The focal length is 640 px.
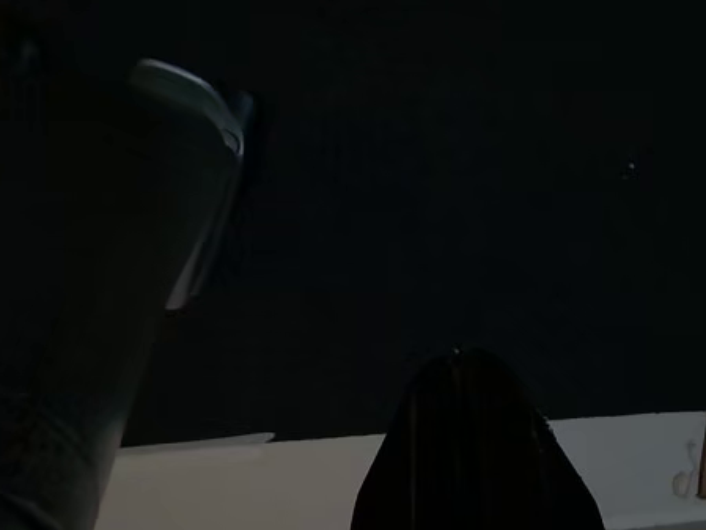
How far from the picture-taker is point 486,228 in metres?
0.621

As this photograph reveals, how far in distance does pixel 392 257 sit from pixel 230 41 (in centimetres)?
24.8

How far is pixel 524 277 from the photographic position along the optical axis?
0.633 m

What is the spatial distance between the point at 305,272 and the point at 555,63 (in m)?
0.314

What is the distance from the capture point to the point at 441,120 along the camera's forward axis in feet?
1.963

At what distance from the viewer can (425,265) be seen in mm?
627

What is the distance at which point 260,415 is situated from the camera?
66.2 centimetres

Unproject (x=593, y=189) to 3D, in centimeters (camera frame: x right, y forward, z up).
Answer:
(24.1, 61.8, 7.6)

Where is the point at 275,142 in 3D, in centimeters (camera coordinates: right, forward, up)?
(-7.1, 59.8, 11.5)

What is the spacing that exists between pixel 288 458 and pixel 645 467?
387 millimetres

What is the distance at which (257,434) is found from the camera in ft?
2.189

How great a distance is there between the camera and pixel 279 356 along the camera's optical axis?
64.6 centimetres

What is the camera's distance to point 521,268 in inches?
24.84

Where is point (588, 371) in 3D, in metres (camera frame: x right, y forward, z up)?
(0.252, 0.661, -0.114)

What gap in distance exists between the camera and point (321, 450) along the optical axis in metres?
0.671

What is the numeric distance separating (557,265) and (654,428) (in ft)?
0.706

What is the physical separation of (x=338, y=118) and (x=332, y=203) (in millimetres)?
80

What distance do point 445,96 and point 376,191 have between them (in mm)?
110
